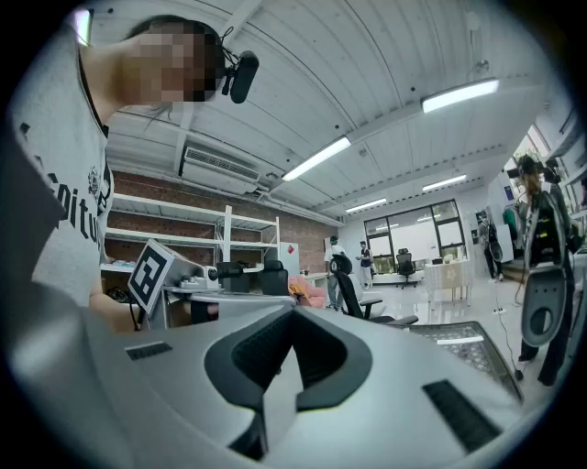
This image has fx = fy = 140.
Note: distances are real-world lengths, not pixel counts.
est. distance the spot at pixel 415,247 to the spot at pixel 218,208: 540 centimetres.
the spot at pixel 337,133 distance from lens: 165 centimetres.
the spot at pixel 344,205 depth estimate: 415 centimetres.
